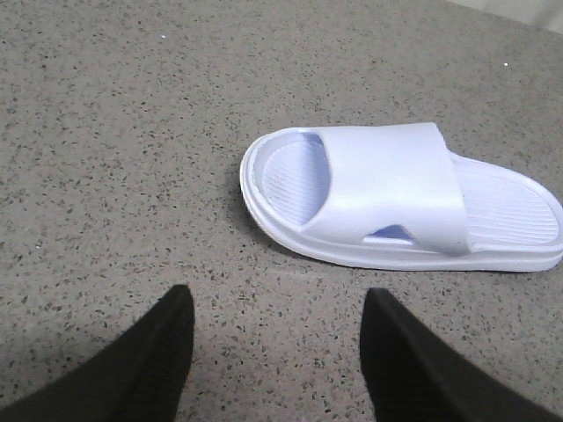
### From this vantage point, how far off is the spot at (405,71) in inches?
16 in

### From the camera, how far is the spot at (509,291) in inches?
12 in

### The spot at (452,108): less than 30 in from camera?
Yes

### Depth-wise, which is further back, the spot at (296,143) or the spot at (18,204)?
The spot at (296,143)

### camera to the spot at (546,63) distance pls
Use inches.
20 in

